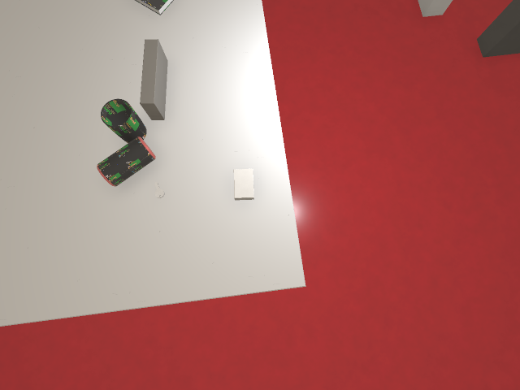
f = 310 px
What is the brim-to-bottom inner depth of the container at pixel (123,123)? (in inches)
approximately 4 inches

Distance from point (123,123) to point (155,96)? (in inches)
approximately 4 inches

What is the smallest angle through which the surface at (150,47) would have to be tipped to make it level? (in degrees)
approximately 0 degrees

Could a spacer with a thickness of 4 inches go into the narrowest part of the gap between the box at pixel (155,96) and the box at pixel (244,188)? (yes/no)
yes

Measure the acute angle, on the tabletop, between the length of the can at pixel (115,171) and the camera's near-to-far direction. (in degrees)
approximately 52 degrees

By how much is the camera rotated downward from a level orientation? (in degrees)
approximately 76 degrees

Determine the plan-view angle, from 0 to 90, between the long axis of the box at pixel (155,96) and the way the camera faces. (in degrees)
approximately 1 degree

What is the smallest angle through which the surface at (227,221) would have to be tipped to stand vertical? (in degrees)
approximately 90 degrees

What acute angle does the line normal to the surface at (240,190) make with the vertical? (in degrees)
approximately 0 degrees

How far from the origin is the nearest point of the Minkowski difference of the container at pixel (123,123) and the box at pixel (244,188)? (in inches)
approximately 10 inches

